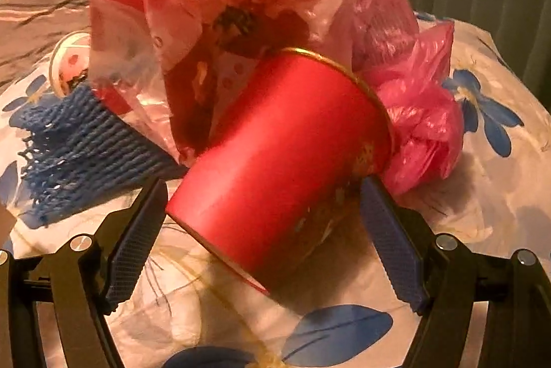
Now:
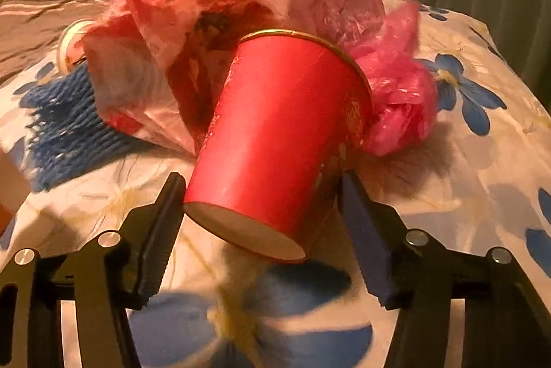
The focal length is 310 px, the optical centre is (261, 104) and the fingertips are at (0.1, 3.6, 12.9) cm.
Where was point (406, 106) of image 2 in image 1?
[430, 142]
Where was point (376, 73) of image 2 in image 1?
[402, 102]
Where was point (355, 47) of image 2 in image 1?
[382, 70]
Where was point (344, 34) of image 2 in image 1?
[371, 55]
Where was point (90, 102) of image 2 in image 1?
[91, 128]
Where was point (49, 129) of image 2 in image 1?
[44, 158]
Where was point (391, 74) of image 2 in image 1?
[418, 104]
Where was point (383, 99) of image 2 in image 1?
[406, 130]
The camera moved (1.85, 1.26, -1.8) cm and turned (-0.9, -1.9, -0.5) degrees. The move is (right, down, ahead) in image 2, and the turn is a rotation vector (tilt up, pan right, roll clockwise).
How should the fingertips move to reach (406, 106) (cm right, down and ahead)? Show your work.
In image 1: (430, 142)
Lens distortion: too large to triangulate
Depth ≈ 13.9 cm
Right of the camera ≈ 7.0 cm
Down from the camera ≈ 0.1 cm
Offset = (right, down, depth) - fingertips = (7.0, 0.1, 13.9) - (0.1, 3.6, 12.9) = (6.9, -3.5, 1.0) cm
Between the fingers? no
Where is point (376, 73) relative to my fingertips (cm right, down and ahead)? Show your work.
In image 1: (402, 102)
Lens distortion: too large to triangulate
Depth ≈ 15.1 cm
Right of the camera ≈ 5.9 cm
Down from the camera ≈ -1.6 cm
Offset = (right, down, depth) - fingertips = (5.9, -1.6, 15.1) - (0.1, 3.6, 12.9) = (5.8, -5.2, 2.2) cm
Between the fingers? no
